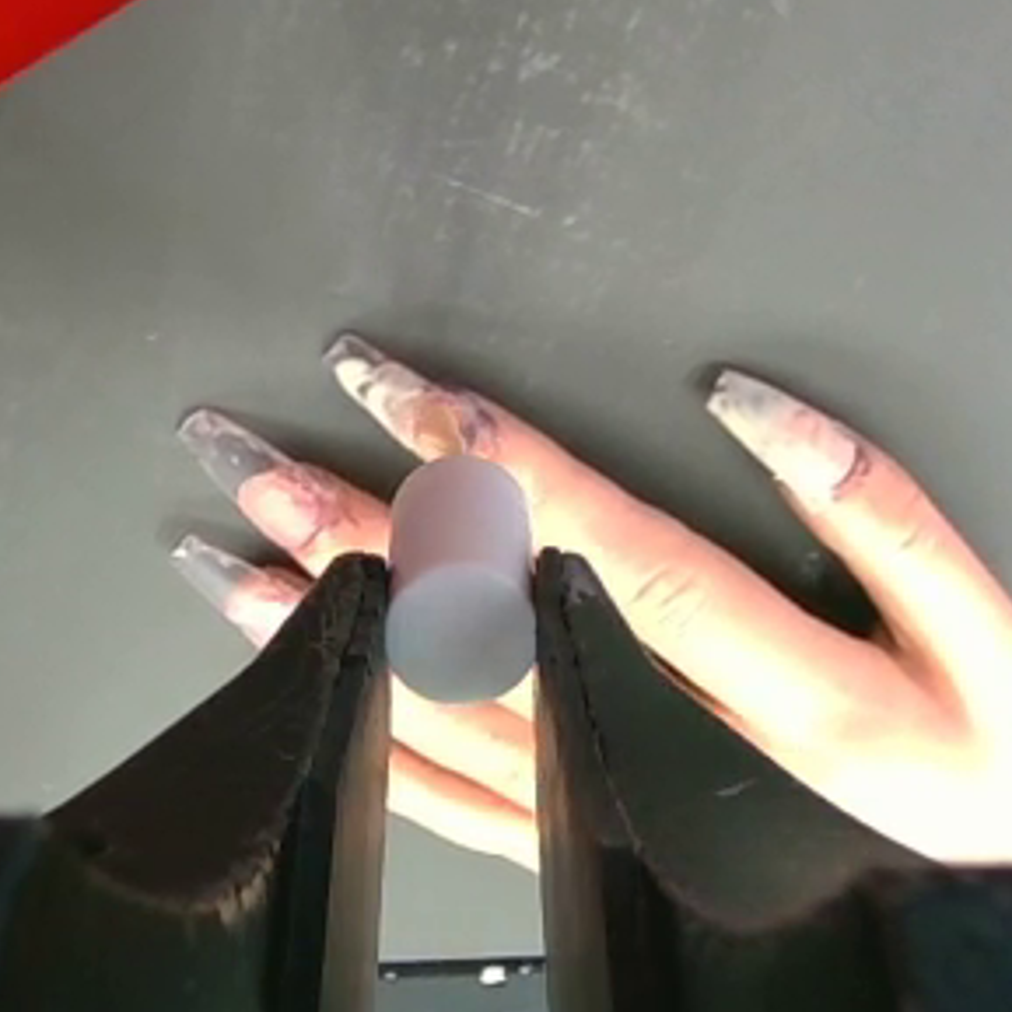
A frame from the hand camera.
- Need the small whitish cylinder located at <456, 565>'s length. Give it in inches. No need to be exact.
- Somewhere around 1 in.
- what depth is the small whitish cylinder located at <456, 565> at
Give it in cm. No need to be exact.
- Around 13 cm.
